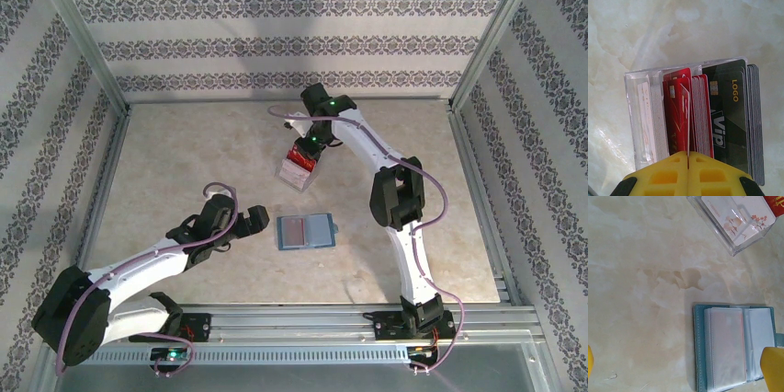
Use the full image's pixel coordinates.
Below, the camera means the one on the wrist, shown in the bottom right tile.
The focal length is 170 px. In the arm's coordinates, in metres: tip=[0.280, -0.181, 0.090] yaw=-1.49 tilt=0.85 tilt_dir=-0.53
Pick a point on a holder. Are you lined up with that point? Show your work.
Holder: at (734, 220)
Going straight down, the gripper lands at: (630, 344)
Error right in the picture ≈ 0.124 m
Error up in the picture ≈ 0.159 m
Picture right, in the arm's axes = (cos(yaw), sin(yaw)) = (cos(-1.49), sin(-1.49)) = (0.081, -0.997)
Picture up, in the arm's axes = (-sin(yaw), cos(yaw)) = (0.997, 0.081)
Move = error right × picture right + error up × picture up = 0.124 × (0.081, -0.997) + 0.159 × (0.997, 0.081) = (0.169, -0.111) m
New position = tip + move = (0.280, -0.181) + (0.169, -0.111) = (0.449, -0.292) m
Length of the move = √(0.169² + (-0.111)²) = 0.202 m
Lined up (within 0.02 m)? 0.202 ≥ 0.02, so no
